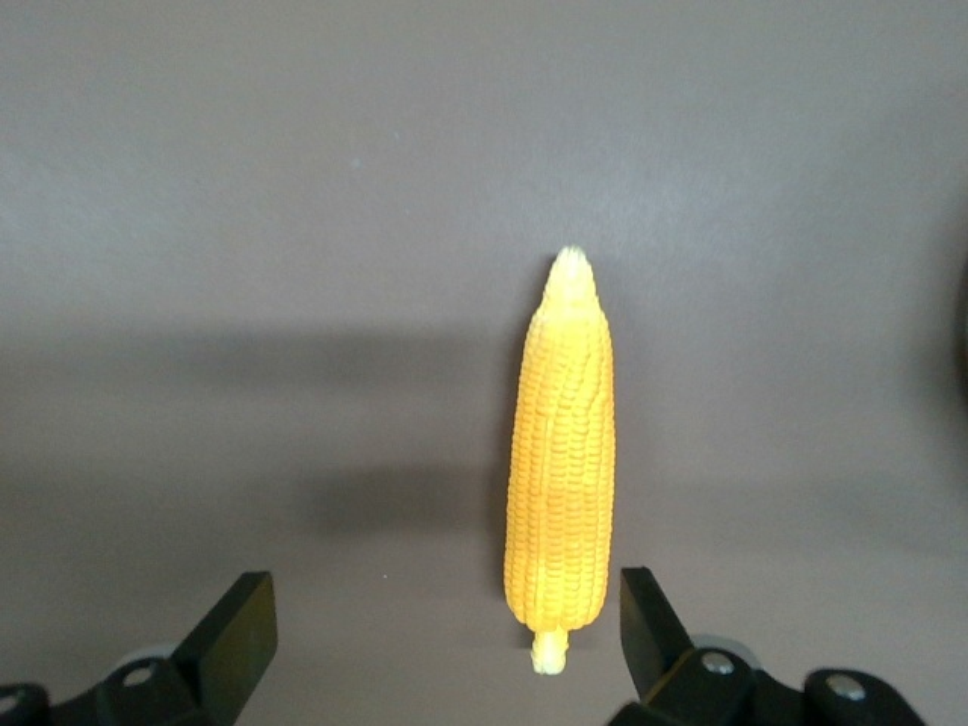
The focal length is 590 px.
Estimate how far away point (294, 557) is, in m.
0.29
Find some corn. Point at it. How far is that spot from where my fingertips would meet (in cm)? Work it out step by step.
Where the fingertips would meet: at (449, 578), depth ≈ 16.4 cm
Corn: at (563, 446), depth ≈ 23.8 cm
Ahead = object depth − fingertip depth = 23.8 − 16.4 = 7.4 cm
Right of the fingertips ≈ 4.1 cm
Down from the fingertips ≈ -2.7 cm
Straight-line distance = √(ahead² + right² + down²) = √(7.4² + 4.1² + (-2.7)²) = 8.9 cm
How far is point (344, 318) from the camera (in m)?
0.28
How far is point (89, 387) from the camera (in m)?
0.28
